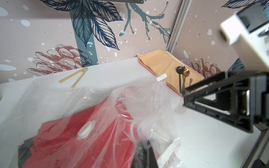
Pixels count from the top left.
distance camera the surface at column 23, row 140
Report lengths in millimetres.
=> 366
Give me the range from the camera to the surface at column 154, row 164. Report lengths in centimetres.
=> 6.9
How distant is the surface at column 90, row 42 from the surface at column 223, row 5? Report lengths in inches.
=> 27.9
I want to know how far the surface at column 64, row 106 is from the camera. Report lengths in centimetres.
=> 45.5
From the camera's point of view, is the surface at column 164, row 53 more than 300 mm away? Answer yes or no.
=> yes
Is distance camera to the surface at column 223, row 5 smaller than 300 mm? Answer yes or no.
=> no
